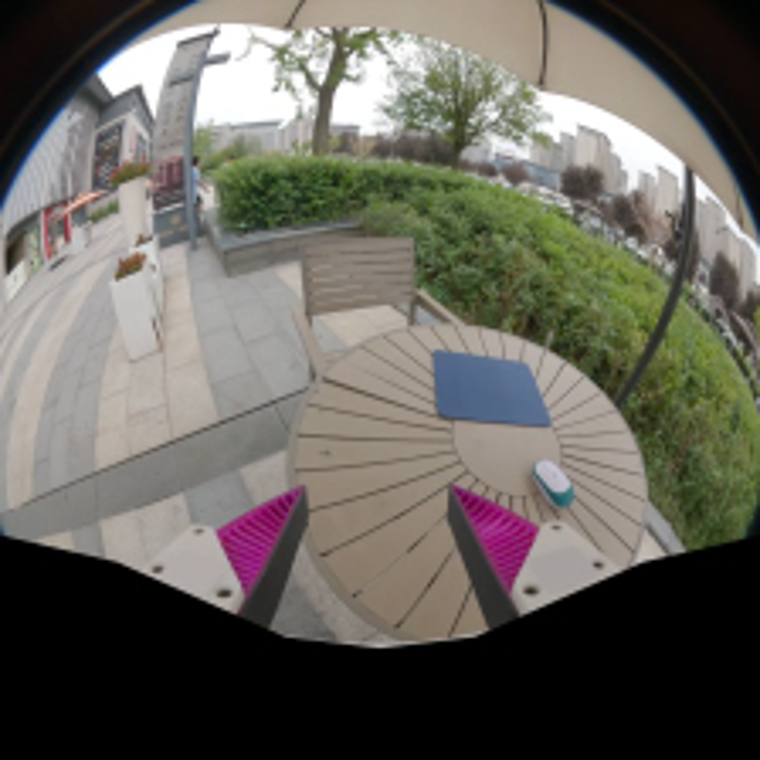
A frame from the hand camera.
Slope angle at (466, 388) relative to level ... 0°
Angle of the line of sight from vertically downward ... 48°
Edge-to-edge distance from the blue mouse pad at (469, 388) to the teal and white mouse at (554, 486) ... 0.10 meters
